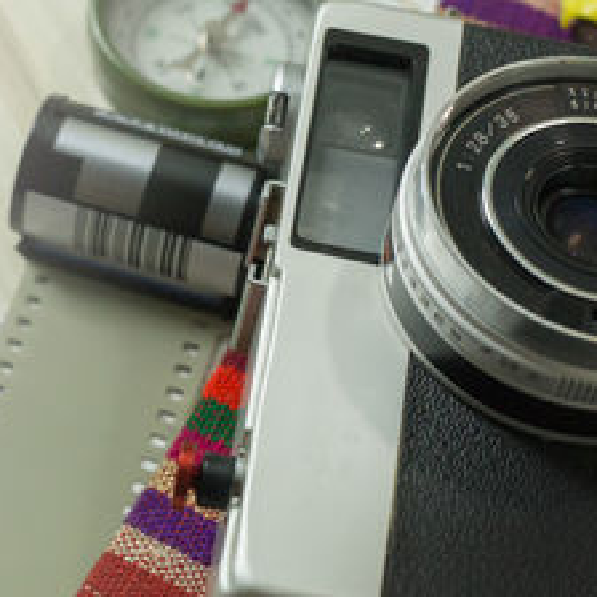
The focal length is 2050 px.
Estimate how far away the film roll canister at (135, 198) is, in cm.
31.9
